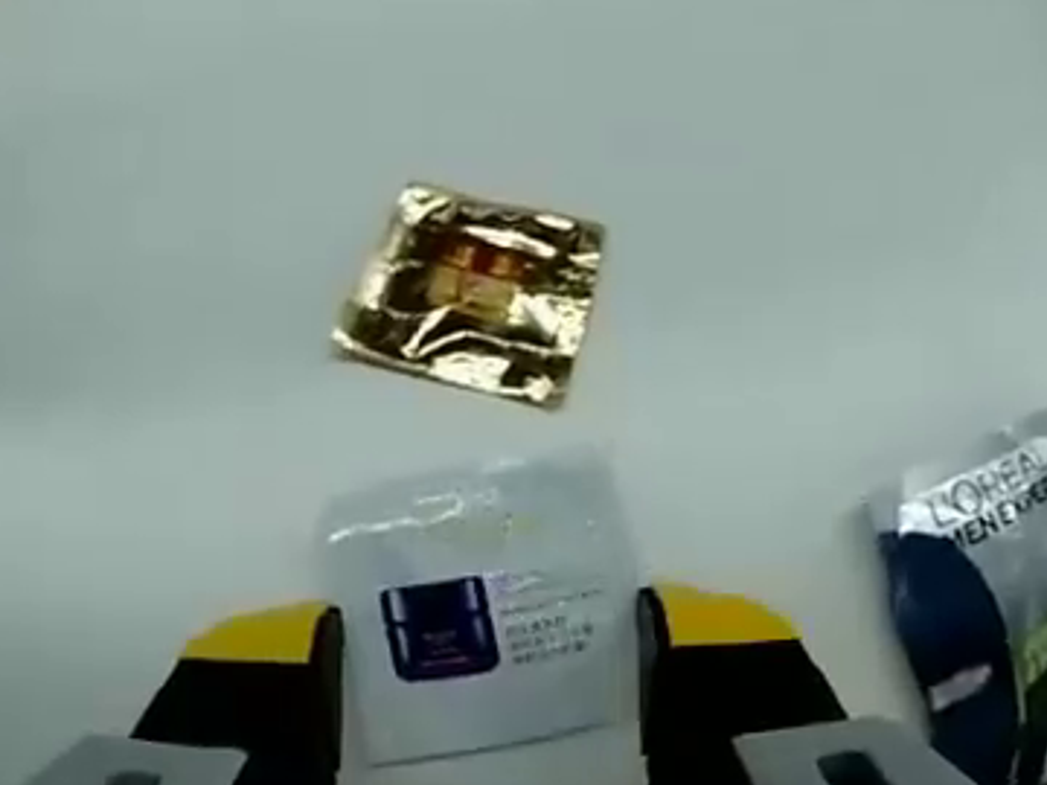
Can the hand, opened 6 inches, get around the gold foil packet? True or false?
True
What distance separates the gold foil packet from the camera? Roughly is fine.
Approx. 7 inches
